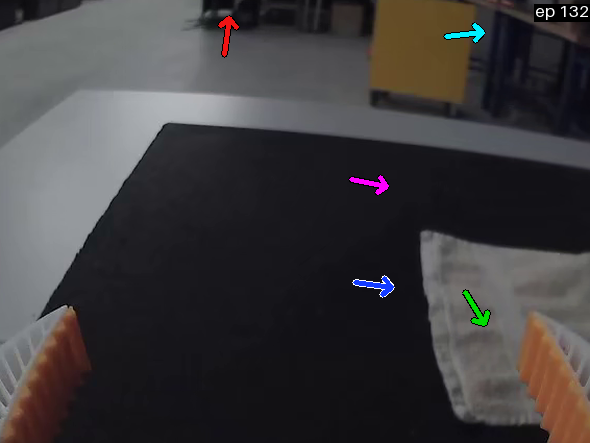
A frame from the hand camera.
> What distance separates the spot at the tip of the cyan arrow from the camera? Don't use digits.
four hundred seventy-six centimetres
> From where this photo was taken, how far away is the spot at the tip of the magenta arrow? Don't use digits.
seventy-three centimetres
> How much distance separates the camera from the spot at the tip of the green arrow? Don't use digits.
forty-seven centimetres
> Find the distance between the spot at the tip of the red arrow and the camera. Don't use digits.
six hundred twenty-three centimetres
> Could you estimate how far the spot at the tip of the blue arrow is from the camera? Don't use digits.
fifty-one centimetres
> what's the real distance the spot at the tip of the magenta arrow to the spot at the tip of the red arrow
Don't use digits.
six hundred three centimetres
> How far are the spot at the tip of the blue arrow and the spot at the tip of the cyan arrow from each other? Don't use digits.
four hundred eighty-eight centimetres
